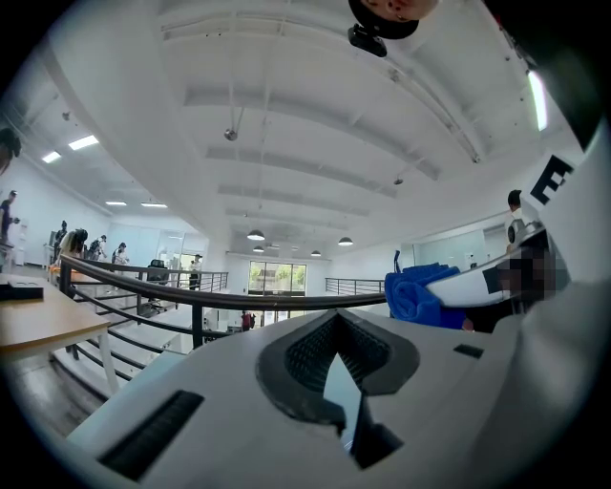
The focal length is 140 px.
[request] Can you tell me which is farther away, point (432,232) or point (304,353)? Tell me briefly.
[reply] It's point (432,232).
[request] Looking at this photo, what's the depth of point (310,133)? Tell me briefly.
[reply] Maybe 2.49 m.
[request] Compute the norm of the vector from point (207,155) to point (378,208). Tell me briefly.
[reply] 5.65 m or so.
